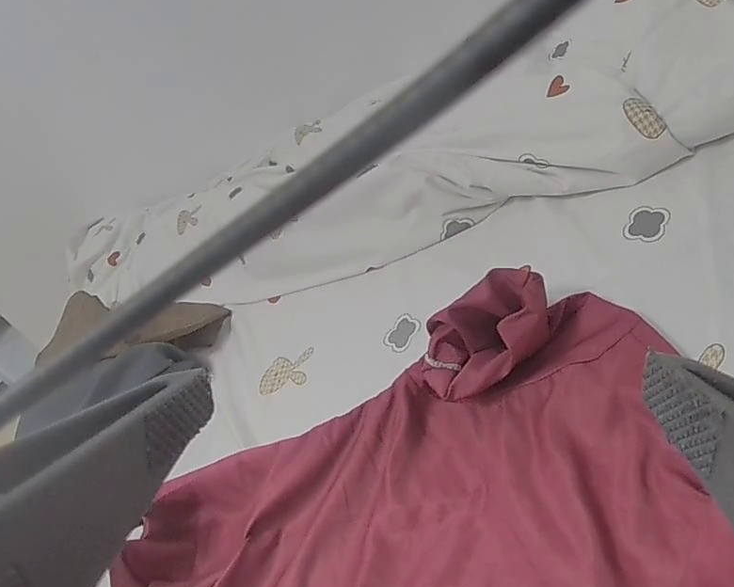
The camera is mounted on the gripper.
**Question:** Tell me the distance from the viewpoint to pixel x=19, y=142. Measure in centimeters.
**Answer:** 130.7 centimeters, roughly.

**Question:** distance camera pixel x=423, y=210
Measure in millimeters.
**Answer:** 624 millimeters from the camera.

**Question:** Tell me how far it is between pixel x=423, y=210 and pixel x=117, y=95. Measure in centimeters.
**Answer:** About 97.9 centimeters, straight-line.

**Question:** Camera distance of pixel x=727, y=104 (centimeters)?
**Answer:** Approximately 36.8 centimeters.

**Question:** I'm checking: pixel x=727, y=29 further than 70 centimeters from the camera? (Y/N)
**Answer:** N

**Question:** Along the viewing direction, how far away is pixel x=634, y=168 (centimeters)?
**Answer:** It's 44.0 centimeters away.

